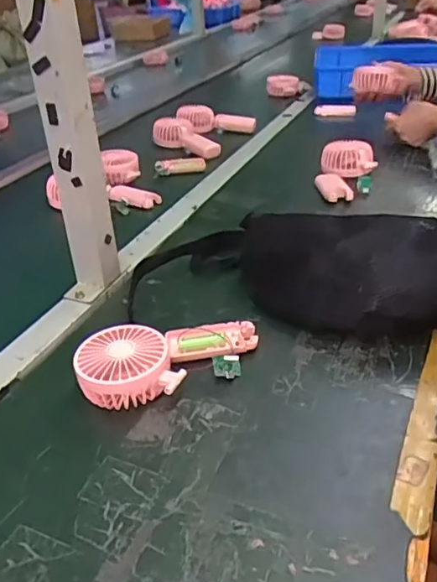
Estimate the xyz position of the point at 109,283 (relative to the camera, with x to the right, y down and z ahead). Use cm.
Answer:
(-13.3, -1.0, 68.4)

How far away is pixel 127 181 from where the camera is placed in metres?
0.971

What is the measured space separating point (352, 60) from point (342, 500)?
1277 mm

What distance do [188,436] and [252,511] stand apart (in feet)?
0.306

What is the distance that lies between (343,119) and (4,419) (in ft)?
3.400

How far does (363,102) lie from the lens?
1.216 meters

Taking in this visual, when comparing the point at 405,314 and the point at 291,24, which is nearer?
the point at 405,314

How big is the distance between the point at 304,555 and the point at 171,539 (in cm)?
9.6

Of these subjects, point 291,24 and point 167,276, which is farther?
point 291,24

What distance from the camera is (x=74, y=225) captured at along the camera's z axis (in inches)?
25.13

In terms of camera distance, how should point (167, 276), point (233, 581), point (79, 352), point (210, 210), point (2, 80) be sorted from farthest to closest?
1. point (2, 80)
2. point (210, 210)
3. point (167, 276)
4. point (79, 352)
5. point (233, 581)

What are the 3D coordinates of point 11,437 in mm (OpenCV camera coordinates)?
(-182, 129, 491)

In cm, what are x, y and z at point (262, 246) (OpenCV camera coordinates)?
(5.3, -5.3, 66.7)

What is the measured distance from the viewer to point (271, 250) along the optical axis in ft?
2.140

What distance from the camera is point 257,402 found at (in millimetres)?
513

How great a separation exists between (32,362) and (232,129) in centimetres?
79.0

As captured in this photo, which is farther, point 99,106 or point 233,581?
point 99,106

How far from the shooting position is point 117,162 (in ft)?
3.147

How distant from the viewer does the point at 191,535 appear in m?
0.402

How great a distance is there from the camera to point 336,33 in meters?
2.155

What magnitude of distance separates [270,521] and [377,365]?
20.8cm

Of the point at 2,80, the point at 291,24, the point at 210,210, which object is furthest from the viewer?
the point at 291,24

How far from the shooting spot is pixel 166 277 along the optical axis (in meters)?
0.708
